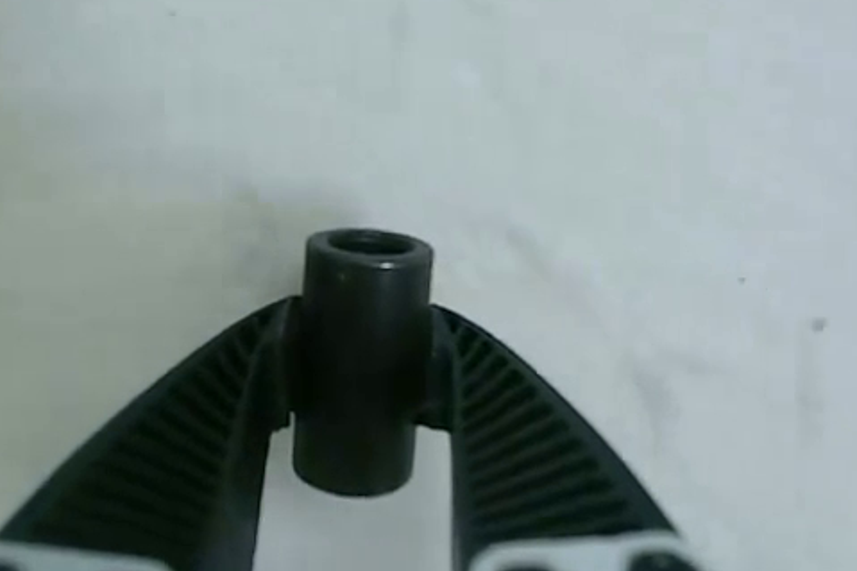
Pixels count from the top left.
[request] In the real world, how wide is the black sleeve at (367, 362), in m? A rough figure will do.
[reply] 0.02 m
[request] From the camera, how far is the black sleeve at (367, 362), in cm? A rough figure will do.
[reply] 12 cm
